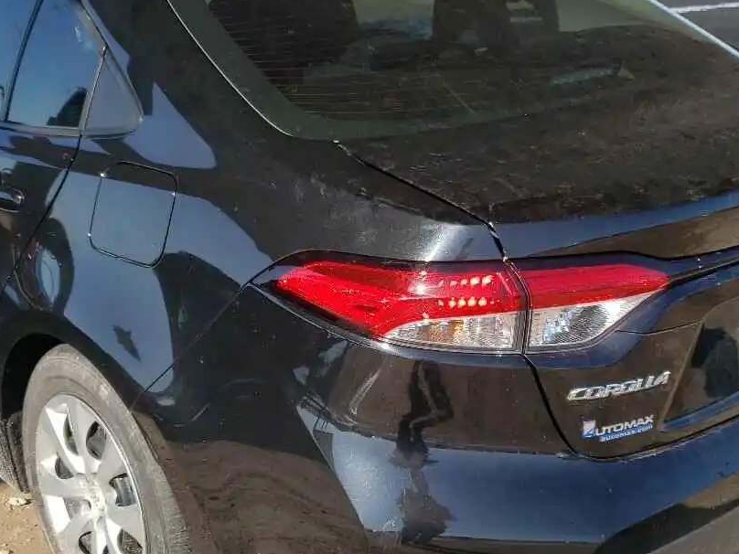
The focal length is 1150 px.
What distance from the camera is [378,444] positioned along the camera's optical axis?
1.97 metres

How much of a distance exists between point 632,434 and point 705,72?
1096mm

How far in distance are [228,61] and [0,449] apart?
1265mm

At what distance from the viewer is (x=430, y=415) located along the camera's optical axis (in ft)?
6.42

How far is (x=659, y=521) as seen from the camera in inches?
81.6

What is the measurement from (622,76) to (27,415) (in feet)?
5.34

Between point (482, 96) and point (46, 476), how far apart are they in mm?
1388

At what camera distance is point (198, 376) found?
85.6 inches

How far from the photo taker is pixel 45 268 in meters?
2.55

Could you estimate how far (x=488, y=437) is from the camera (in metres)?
1.97

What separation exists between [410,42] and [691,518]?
1207 millimetres

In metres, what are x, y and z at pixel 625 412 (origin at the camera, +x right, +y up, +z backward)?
(0.45, -0.24, -2.04)

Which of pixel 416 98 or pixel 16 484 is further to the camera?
pixel 16 484

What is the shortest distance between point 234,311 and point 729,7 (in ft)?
49.5

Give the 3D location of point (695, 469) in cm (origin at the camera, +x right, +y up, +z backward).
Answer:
(60, -36, -214)

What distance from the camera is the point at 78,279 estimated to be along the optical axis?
8.03 ft

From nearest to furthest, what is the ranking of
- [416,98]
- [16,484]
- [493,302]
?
1. [493,302]
2. [416,98]
3. [16,484]

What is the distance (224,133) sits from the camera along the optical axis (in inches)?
88.0

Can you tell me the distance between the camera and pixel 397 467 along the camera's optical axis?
197 centimetres

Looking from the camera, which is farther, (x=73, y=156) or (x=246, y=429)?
(x=73, y=156)

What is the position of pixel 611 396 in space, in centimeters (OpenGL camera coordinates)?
(42, -21, -201)

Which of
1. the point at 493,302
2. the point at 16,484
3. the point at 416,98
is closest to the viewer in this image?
the point at 493,302

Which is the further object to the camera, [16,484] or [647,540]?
[16,484]
